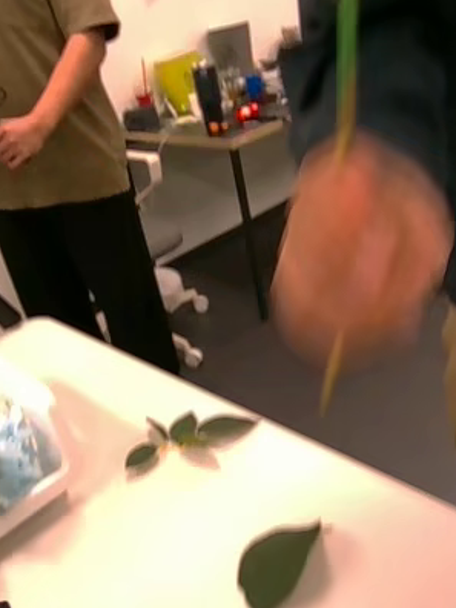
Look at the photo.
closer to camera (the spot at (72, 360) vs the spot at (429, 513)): The spot at (429, 513).
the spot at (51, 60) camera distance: 1.3m.
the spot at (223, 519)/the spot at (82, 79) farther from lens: The spot at (82, 79).
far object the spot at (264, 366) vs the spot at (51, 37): The spot at (264, 366).
